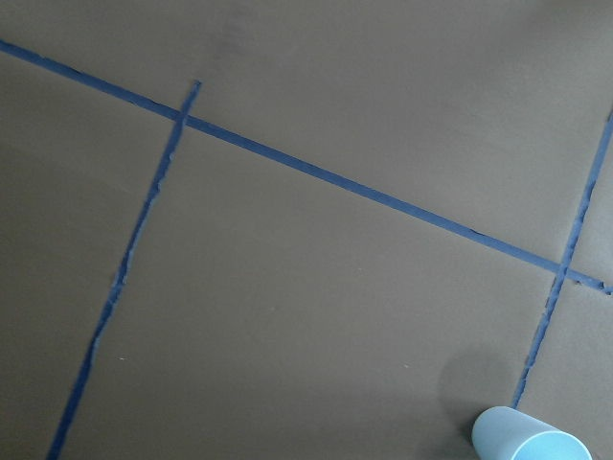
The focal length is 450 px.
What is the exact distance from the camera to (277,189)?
0.422 m

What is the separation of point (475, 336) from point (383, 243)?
13.1 cm

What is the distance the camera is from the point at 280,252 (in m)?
0.422

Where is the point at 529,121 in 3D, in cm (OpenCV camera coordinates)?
(22.3, -11.2, 44.7)

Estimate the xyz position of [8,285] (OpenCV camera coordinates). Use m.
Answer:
(-0.267, 0.047, 0.397)

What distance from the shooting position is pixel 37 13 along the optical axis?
0.400 metres

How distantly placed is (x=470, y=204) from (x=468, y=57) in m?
0.146

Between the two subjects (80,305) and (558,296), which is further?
(558,296)

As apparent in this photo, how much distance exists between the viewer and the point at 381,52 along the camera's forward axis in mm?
432

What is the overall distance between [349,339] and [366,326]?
0.021m

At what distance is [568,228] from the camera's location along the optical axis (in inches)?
17.78

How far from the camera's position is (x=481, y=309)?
44.2 cm

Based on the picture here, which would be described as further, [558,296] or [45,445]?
[558,296]

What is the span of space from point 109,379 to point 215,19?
1.134 ft

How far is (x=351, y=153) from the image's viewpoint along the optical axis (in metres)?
0.429

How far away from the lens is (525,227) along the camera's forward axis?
0.447 m

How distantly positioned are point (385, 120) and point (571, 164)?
0.648 ft

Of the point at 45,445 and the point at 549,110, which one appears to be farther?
the point at 549,110

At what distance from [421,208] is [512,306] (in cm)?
13.5

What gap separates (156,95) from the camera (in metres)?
0.411

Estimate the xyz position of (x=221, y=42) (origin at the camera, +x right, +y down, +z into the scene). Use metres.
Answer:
(-0.080, -0.178, 0.417)
